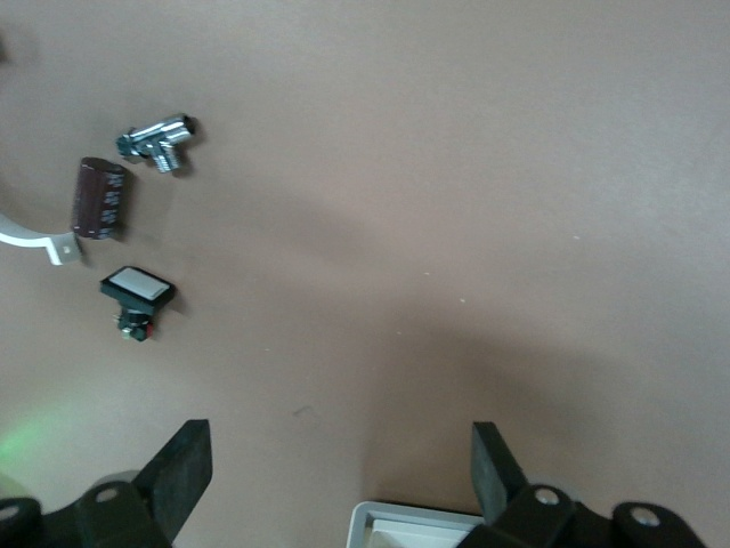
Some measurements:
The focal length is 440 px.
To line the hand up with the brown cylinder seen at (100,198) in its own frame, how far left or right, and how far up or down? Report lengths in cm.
Left: 20.4 cm; up: 11.0 cm.
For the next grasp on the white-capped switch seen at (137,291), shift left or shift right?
Left.
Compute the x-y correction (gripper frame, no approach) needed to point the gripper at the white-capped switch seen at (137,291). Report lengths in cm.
Left: 18.2 cm; up: 3.4 cm.
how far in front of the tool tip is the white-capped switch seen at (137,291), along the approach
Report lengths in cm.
20.5 cm.
